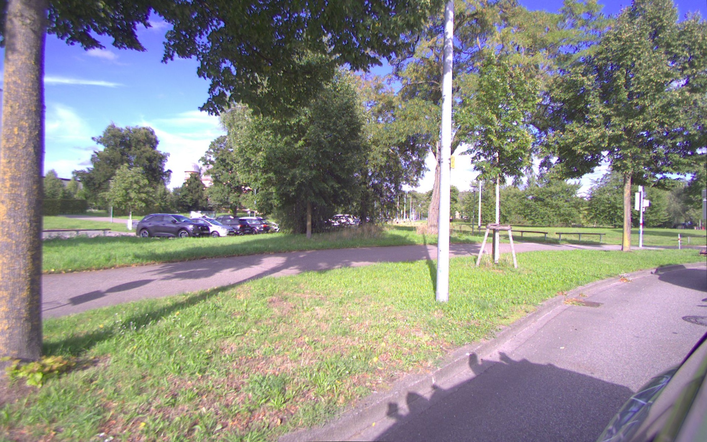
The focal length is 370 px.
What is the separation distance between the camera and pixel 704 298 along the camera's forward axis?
7057mm

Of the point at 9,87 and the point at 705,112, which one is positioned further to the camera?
the point at 705,112

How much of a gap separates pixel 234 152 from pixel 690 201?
37750 mm

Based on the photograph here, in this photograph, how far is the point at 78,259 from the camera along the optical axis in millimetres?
9053

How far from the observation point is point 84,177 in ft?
211

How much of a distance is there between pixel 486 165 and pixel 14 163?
8941mm

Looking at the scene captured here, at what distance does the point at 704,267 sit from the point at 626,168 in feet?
13.5

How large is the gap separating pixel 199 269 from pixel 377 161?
15.5 metres

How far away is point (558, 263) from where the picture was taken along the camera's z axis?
11577 millimetres

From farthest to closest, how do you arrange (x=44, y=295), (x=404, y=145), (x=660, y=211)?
(x=660, y=211) > (x=404, y=145) > (x=44, y=295)

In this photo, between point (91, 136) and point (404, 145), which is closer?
point (404, 145)

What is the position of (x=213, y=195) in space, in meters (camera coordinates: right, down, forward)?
(-24.55, -3.81, 66.42)

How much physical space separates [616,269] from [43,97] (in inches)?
489

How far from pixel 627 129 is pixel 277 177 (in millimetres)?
14703

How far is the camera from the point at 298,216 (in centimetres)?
2239

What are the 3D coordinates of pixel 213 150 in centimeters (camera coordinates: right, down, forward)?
(-2637, -1239, 7141)

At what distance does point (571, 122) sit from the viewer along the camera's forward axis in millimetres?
16749

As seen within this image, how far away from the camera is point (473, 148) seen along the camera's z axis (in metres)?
10.1

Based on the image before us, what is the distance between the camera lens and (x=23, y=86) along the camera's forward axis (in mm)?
3224

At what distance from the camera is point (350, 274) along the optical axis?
841 cm

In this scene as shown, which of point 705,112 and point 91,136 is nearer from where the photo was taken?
point 705,112

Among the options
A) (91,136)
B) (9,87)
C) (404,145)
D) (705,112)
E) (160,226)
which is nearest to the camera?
(9,87)

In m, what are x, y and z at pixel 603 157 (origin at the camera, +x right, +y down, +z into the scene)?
(11.10, -2.48, 15.93)
